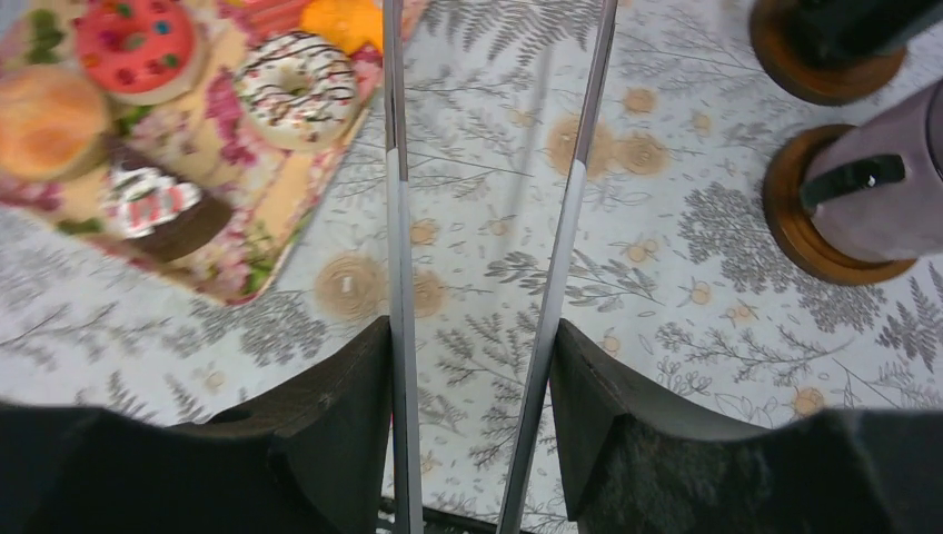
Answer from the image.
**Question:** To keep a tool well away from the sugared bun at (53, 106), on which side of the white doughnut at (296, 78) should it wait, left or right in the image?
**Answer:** right

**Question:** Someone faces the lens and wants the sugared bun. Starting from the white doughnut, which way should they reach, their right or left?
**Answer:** right

